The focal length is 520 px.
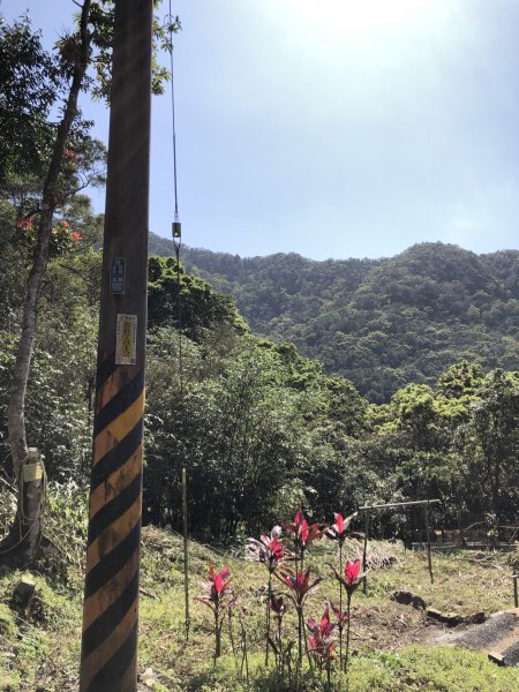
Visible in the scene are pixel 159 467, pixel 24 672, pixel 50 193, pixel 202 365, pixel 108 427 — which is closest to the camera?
pixel 108 427

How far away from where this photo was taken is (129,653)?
2221 mm

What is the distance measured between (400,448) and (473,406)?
14.4ft

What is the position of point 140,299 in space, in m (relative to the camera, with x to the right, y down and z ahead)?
(-0.55, -0.21, 2.40)

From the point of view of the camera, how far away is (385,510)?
17.5 metres

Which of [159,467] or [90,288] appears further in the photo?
[90,288]

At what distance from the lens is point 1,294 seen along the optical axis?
40.2ft

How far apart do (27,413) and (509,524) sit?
677 inches

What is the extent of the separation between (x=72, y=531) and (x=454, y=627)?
5.19 meters

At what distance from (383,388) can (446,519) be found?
26.2 metres

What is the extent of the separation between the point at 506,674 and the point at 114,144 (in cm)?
520

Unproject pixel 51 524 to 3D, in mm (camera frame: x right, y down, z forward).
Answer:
(-2729, 2336, 6852)

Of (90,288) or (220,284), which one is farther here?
(220,284)

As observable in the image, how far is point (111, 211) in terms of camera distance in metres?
2.38

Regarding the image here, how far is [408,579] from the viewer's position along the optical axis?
32.8 ft

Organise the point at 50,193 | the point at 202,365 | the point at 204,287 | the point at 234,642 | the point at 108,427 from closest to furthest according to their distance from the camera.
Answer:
1. the point at 108,427
2. the point at 234,642
3. the point at 50,193
4. the point at 202,365
5. the point at 204,287

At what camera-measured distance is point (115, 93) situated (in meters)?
2.43

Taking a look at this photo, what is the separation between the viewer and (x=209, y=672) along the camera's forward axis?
405cm

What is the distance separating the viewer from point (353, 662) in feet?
14.6

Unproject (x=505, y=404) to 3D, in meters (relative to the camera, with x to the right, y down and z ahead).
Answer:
(8.55, 2.02, 18.14)

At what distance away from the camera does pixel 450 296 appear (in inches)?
2815

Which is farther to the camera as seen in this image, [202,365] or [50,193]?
[202,365]

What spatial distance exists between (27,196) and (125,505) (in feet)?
48.0
